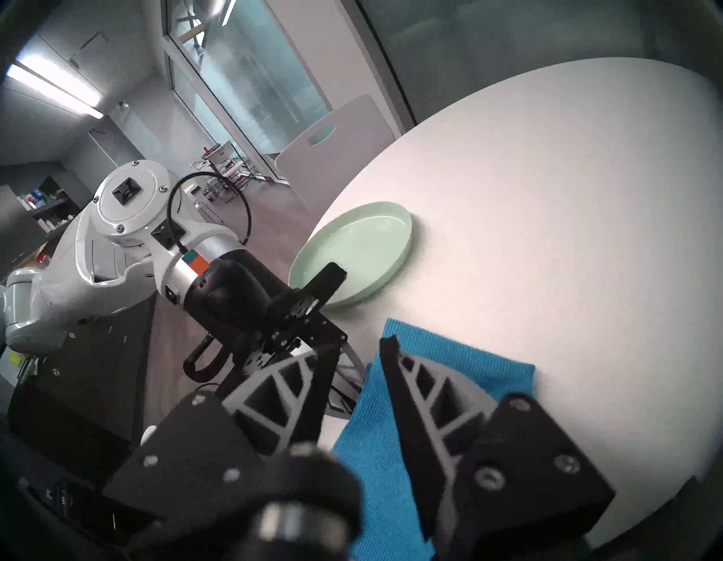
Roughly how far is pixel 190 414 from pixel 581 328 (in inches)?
9.13

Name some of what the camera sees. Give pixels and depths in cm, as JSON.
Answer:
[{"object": "pale mint-green plate", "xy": [353, 250], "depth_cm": 38.5}]

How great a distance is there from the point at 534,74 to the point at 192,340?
2511 millimetres

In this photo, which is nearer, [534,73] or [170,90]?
[534,73]

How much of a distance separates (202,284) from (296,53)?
5.331 ft

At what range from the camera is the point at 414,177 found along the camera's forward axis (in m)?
0.44

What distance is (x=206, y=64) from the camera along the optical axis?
8.705 feet

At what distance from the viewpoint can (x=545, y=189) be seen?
0.917 ft

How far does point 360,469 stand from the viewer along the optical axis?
0.606 feet

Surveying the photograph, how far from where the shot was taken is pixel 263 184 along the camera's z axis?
434.0 cm

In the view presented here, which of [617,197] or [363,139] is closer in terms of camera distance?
[617,197]

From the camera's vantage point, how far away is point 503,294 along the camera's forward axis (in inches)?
8.99

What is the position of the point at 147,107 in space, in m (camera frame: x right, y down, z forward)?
(-3.832, -3.036, 4.220)

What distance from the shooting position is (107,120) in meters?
4.09

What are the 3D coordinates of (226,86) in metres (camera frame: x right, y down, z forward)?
(-1.462, -2.083, 2.755)

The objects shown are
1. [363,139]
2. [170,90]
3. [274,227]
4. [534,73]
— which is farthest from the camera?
[170,90]

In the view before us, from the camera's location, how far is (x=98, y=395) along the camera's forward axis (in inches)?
59.07

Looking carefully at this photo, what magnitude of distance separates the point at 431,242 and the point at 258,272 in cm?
19.5
